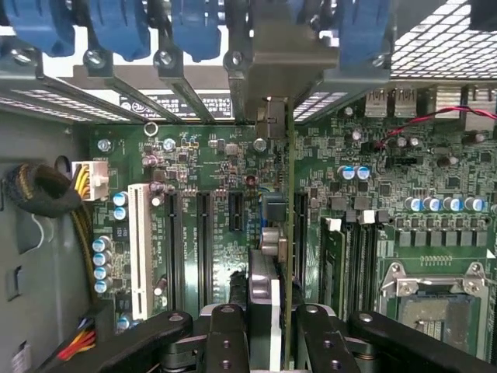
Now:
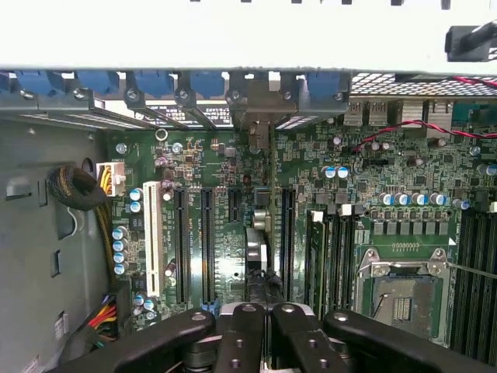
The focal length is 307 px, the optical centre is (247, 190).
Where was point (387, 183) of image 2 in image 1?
[414, 186]
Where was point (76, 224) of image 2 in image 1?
[43, 234]
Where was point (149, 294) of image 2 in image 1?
[135, 317]
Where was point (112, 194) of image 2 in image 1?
[91, 198]
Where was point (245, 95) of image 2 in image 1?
[250, 59]
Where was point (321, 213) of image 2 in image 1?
[338, 220]
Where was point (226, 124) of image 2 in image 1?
[226, 117]
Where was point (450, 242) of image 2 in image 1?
[489, 255]
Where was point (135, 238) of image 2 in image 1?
[120, 251]
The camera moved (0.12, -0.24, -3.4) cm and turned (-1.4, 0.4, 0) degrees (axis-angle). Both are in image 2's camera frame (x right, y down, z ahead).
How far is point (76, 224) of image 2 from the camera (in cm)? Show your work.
In image 1: (43, 234)
Lens distortion: small
Corrected for the turn = (43, 234) rotated by (1.4, -0.4, 0) degrees = (41, 227)
Disparity in x = 41 - 76 = -35 px
Pixels from centre = 41 - 247 = -206 px
Depth = (focal length · move right - pixels from centre · move ahead) / disparity = (307 · 0.12 - (-206) · (-3.4)) / (-35) = (36.84 - 700.4) / (-35) = -663.56 / (-35) = 19.0 cm
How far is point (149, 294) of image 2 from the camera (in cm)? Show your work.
In image 1: (135, 317)
Lens distortion: small
Corrected for the turn = (135, 317) rotated by (1.4, -0.4, 0) degrees = (134, 309)
Disparity in x = 134 - 149 = -15 px
Pixels from centre = 134 - 247 = -113 px
Depth = (focal length · move right - pixels from centre · move ahead) / disparity = (307 · 0.12 - (-113) · (-3.4)) / (-15) = (36.84 - 384.2) / (-15) = -347.36 / (-15) = 23.2 cm
